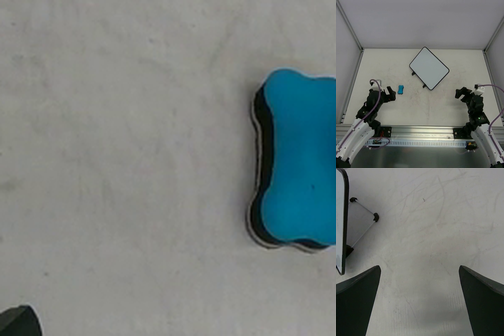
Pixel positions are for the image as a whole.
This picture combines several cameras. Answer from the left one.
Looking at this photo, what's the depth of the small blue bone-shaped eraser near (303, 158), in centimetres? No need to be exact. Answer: About 26 cm
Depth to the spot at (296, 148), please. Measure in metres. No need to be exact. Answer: About 0.26 m
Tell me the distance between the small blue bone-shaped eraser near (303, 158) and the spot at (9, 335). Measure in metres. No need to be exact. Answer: About 0.16 m
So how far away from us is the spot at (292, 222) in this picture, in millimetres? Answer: About 249 mm
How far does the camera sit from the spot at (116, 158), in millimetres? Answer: About 264 mm
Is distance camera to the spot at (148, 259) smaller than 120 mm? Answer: Nope
